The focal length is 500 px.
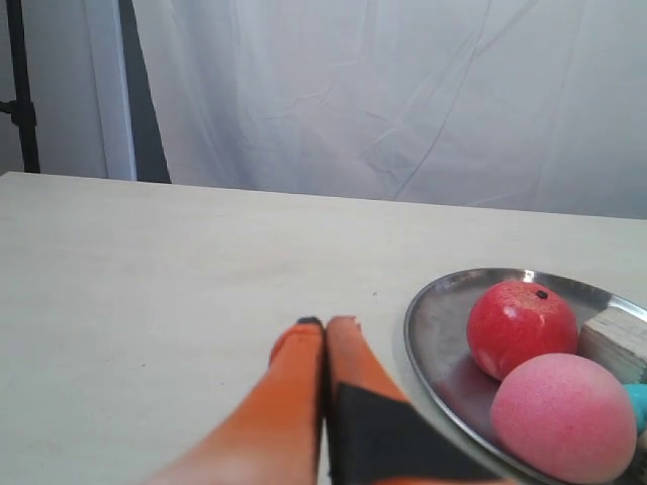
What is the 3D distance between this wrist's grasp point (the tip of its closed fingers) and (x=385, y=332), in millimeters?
341

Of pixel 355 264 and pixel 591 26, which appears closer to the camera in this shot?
pixel 355 264

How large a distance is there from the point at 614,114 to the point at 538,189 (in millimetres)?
159

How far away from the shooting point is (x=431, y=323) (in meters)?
0.456

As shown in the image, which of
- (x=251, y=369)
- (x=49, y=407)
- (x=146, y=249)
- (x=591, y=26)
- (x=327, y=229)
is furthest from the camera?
(x=591, y=26)

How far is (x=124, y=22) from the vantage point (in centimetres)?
82.4

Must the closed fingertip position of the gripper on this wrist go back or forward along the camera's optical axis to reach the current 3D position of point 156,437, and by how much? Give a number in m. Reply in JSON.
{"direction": "forward", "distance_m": 0.212}

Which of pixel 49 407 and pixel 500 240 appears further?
pixel 500 240

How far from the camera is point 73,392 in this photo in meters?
0.360

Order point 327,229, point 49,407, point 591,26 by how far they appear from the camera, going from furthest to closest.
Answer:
point 591,26 → point 327,229 → point 49,407

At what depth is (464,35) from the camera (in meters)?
0.748

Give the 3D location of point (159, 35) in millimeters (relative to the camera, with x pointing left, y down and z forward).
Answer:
(249, -283, 770)

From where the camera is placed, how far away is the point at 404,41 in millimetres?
756

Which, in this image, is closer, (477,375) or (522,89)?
(477,375)

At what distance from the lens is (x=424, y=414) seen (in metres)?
0.366

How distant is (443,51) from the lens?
76.1 centimetres

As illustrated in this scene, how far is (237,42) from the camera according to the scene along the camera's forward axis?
761mm

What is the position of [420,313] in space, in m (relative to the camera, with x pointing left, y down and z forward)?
(-0.090, 0.086, 0.458)

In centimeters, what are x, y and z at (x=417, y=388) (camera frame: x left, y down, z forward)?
(-7.4, 13.1, 38.9)

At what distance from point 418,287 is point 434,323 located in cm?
6.9

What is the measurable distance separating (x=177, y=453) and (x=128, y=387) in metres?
0.072

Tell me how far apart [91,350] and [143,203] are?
284 millimetres

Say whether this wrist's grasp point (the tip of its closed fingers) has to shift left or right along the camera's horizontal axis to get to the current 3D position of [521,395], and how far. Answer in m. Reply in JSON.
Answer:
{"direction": "right", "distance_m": 0.126}

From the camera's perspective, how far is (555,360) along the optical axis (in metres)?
0.330

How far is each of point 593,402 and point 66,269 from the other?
18.33 inches

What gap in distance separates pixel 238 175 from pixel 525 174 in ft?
1.614

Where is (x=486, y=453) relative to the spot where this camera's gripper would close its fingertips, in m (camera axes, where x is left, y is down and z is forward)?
(-0.109, 0.124, 0.217)
